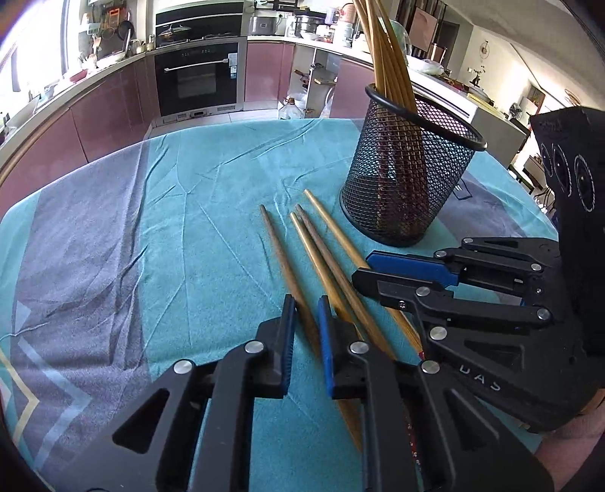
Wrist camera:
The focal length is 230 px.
I'd like to know the distance between the oven seen at (199, 81) and the spot at (228, 114). Answer in metres. A rough figure will do. Number only.
0.5
the depth at the oven seen at (199, 81) (metres)? A rough figure will do. Number only.
1.6
the depth at the spot at (301, 67) (metres)? A rough figure will do. Number only.
1.5
Depth to the spot at (199, 301), please. Answer in metres. A rough figure will do. Number only.
0.1
Nearer to camera: the spot at (228, 114), or the spot at (276, 431)?
spot at (276, 431)
Roughly how far is the spot at (348, 368) from the spot at (332, 101) in the actual scene (metres)? A rough figure will do. Number only.
1.5
From where this photo was taken, how far away is the spot at (190, 104) (metres)? A rough figure will do. Number only.
1.8
Camera distance of the spot at (332, 101) (metres)? A rough figure will do. Number only.
1.3
